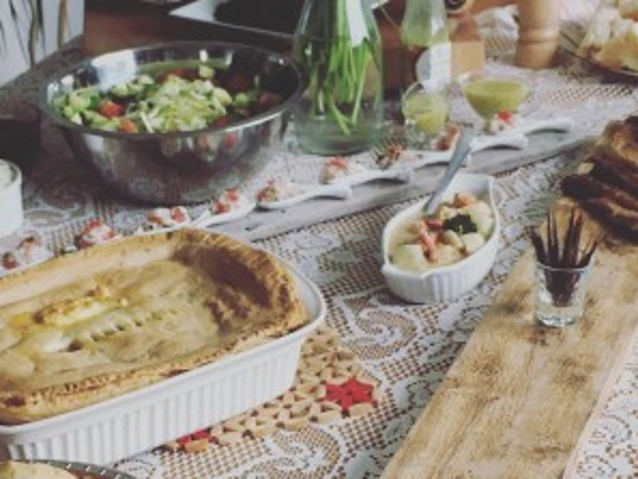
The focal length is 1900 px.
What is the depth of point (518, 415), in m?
1.64
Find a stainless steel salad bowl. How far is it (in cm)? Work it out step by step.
Pixel: (179, 151)
Edges: (63, 134), (288, 112)
Size in pixels = sqrt((288 - 63)^2 + (134 - 112)^2) = 226 px
Physical size ≈ 24.0 cm
Distance = focal length * physical size / size in pixels = 1900 * 24.0 / 226 = 201.8 cm
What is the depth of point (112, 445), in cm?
162.3
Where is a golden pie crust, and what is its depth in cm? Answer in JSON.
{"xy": [104, 321], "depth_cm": 171.3}
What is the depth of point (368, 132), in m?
2.18
